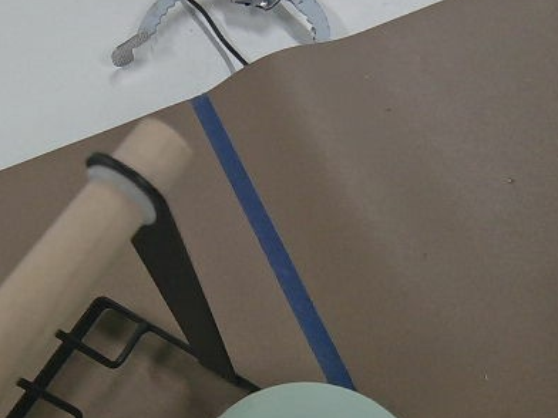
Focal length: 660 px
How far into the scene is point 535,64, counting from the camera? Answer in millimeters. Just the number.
367
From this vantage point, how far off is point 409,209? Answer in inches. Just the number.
12.9
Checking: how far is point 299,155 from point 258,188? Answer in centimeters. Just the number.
2.8
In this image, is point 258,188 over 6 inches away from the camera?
yes
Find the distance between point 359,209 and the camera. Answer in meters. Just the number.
0.328
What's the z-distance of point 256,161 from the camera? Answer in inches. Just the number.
13.4
